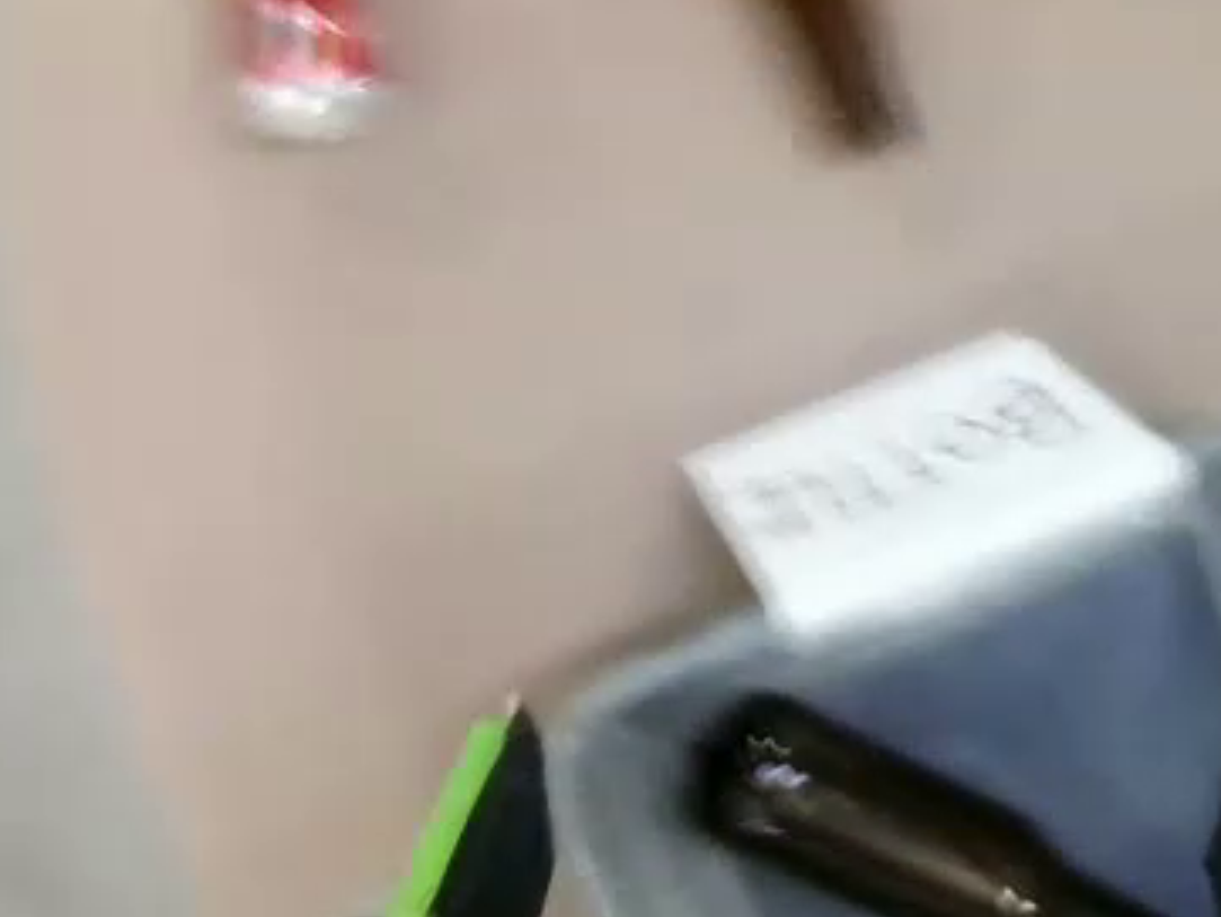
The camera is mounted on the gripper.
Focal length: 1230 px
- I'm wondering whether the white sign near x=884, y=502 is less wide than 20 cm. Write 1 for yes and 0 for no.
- 1
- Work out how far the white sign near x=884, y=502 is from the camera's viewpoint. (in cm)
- 32.7 cm
